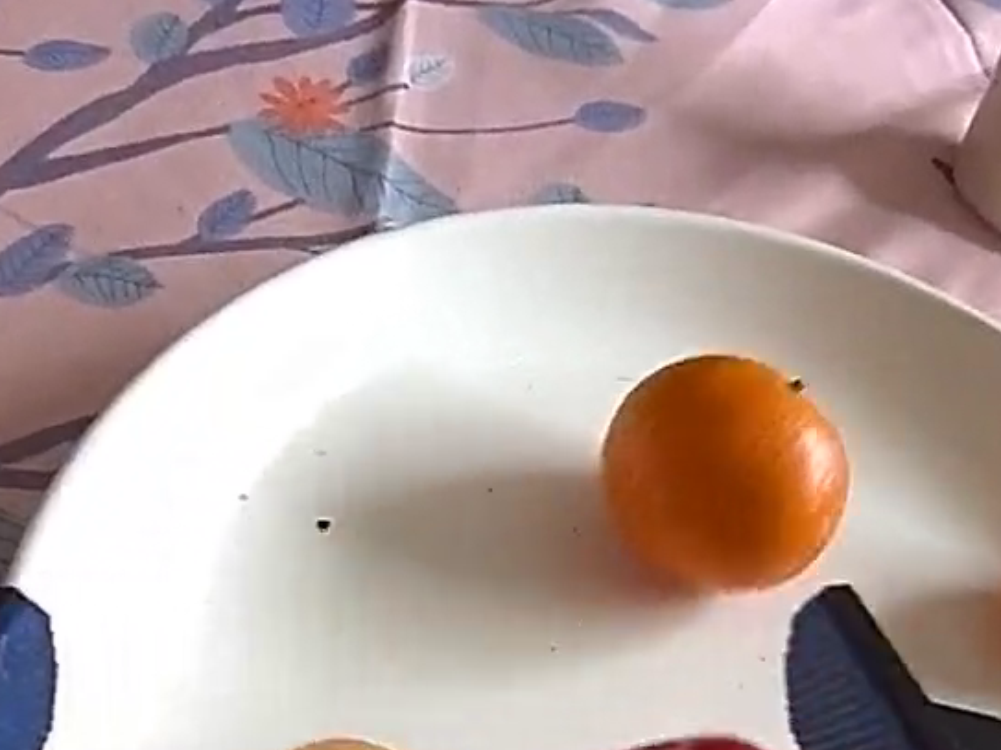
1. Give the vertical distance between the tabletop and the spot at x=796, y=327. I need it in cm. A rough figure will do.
2
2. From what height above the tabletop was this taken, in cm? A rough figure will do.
18
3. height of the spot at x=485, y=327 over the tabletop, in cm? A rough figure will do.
2
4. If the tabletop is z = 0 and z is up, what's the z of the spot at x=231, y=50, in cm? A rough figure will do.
0
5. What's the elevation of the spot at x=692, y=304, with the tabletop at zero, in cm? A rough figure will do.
2
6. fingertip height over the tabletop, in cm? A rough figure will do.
7
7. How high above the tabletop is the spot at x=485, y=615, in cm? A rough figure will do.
0
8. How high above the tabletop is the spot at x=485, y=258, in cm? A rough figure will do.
3
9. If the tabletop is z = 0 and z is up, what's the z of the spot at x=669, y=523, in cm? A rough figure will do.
3
